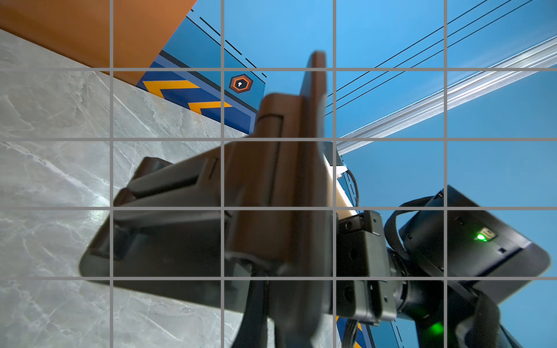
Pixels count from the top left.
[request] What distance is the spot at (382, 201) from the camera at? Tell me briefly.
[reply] 619 millimeters or so.
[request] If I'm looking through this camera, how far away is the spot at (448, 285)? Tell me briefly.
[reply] Estimated at 169 millimeters.
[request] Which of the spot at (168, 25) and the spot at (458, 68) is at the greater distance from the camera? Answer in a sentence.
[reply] That would be the spot at (458, 68).
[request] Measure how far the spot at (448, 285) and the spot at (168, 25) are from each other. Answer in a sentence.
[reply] My estimate is 409 millimeters.
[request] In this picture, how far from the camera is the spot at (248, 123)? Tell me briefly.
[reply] Roughly 496 millimeters.
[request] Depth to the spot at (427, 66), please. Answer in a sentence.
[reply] It's about 426 millimeters away.
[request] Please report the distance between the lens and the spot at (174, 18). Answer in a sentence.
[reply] The spot at (174, 18) sits about 252 millimeters away.
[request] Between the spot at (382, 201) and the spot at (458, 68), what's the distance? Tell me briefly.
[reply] 365 millimeters or so.
